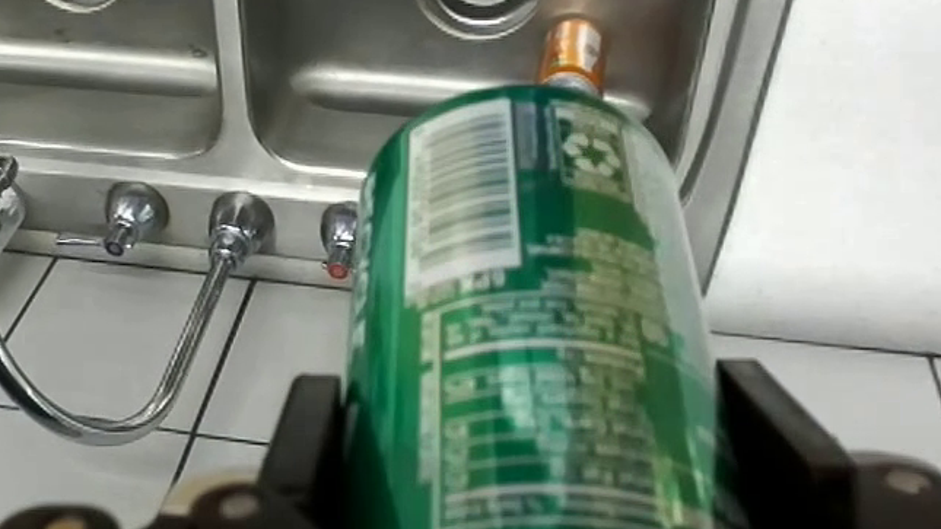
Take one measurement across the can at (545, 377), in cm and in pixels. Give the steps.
Physical span: about 5.0 cm
Endpoints: (348, 408), (710, 353)
Span in pixels = sqrt((710 - 348)^2 + (408 - 353)^2) = 366 px
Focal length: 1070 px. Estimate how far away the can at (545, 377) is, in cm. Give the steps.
Distance from the camera = focal length * physical span / span in pixels = 1070 * 5.0 / 366 = 14.6 cm
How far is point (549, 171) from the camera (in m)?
0.16
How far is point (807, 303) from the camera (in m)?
0.91
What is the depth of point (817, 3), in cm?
73.9
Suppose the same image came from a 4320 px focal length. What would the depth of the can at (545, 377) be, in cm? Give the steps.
Distance from the camera = focal length * physical span / span in pixels = 4320 * 5.0 / 366 = 59.0 cm
